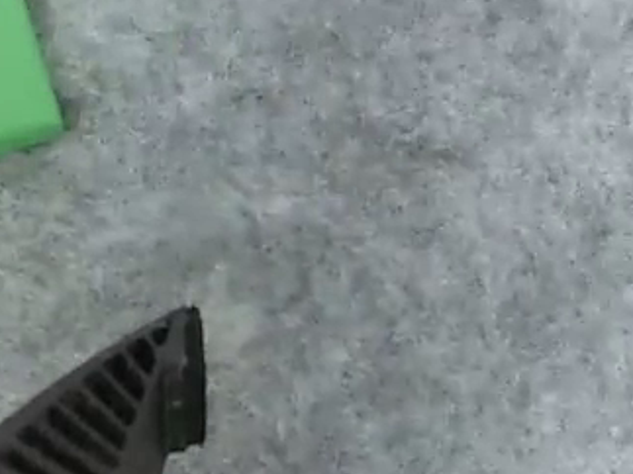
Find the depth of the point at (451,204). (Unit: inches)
6.7
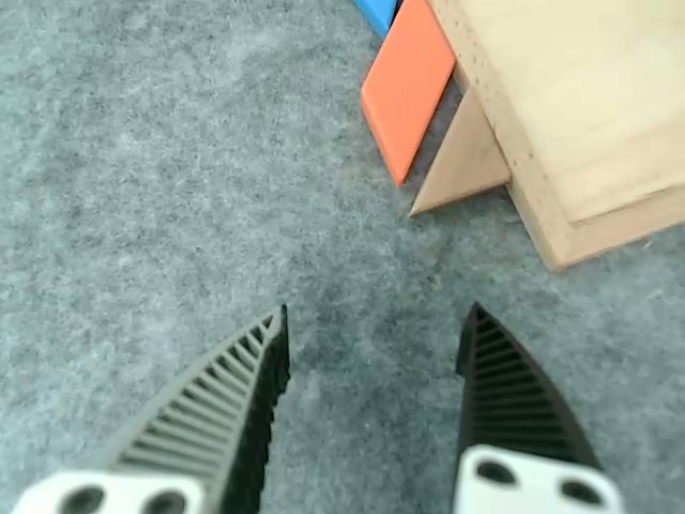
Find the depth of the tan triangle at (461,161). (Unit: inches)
5.5
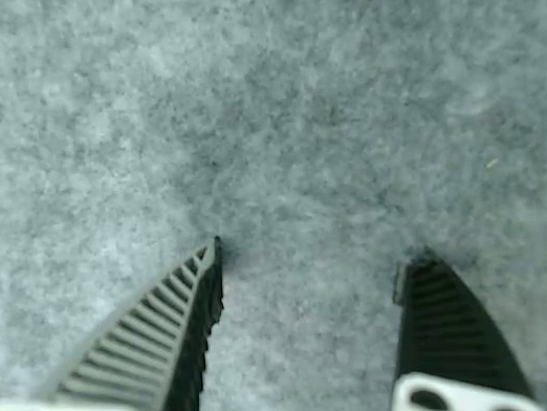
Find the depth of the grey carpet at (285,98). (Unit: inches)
4.1
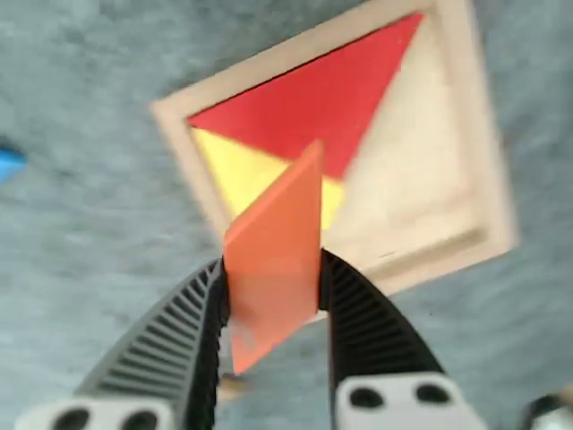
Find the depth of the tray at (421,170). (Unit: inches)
6.9
